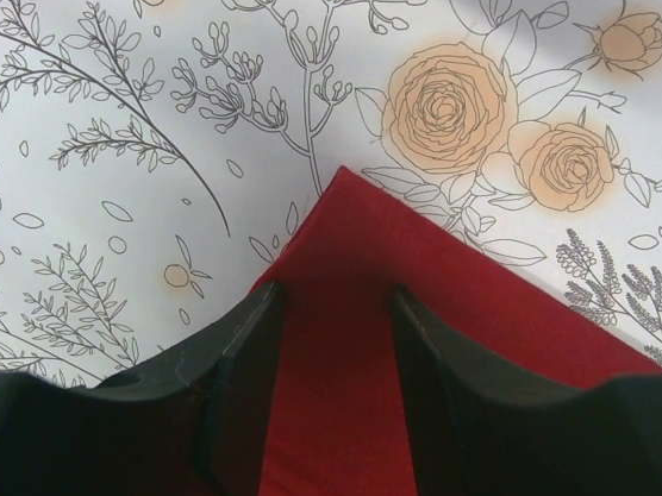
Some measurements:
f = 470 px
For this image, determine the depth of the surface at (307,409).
Around 15.4 cm.

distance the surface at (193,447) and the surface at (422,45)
Around 12.2 cm.

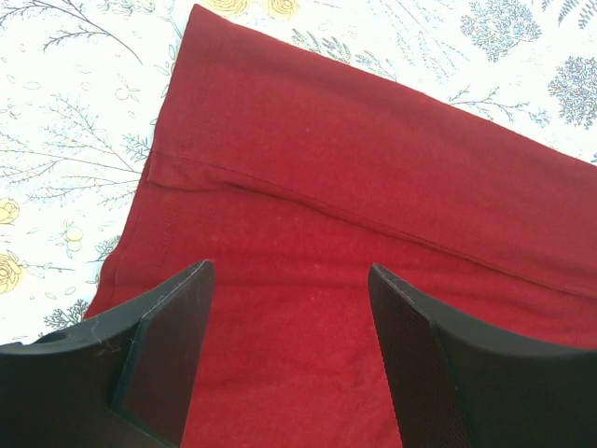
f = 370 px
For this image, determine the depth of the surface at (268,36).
Around 25.2 cm.

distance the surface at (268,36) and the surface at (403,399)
Around 23.9 cm.

